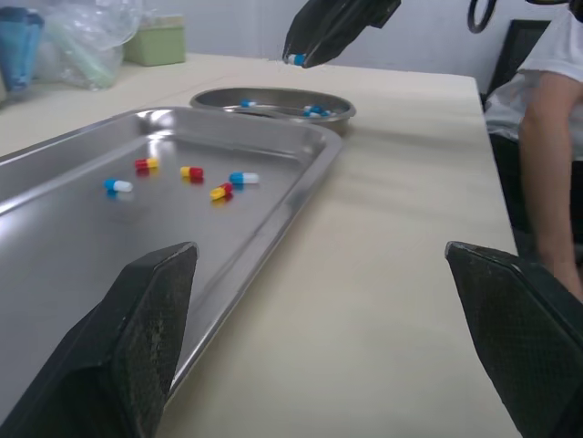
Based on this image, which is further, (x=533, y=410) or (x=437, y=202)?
(x=437, y=202)

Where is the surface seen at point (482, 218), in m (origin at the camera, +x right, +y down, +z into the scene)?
(0.123, 0.000, 0.235)

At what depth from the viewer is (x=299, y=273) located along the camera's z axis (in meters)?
0.185

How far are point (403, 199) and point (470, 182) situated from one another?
6.8 centimetres

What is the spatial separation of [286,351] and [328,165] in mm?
141

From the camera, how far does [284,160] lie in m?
0.309

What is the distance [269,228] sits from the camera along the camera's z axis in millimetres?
186

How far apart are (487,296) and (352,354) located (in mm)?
75

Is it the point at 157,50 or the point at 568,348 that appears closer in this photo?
the point at 568,348

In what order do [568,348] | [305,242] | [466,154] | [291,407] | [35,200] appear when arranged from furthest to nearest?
[466,154] > [35,200] > [305,242] > [291,407] > [568,348]

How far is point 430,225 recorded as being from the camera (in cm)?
22.6

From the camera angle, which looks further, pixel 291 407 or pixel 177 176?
pixel 177 176

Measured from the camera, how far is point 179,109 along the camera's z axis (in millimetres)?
357

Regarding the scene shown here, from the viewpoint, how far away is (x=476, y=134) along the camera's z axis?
378mm

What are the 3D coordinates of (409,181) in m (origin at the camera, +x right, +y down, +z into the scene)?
(0.089, -0.029, 0.279)

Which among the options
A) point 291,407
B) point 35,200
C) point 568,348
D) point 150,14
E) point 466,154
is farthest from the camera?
point 150,14

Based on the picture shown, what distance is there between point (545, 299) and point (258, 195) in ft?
0.684

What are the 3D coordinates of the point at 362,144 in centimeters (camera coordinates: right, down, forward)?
(6.5, -7.0, 34.2)

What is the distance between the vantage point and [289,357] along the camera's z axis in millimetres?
141

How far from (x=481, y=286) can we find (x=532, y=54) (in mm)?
989

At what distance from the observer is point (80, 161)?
29.5 cm

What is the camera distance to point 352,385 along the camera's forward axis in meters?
0.130

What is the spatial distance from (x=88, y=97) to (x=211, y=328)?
1.592 ft
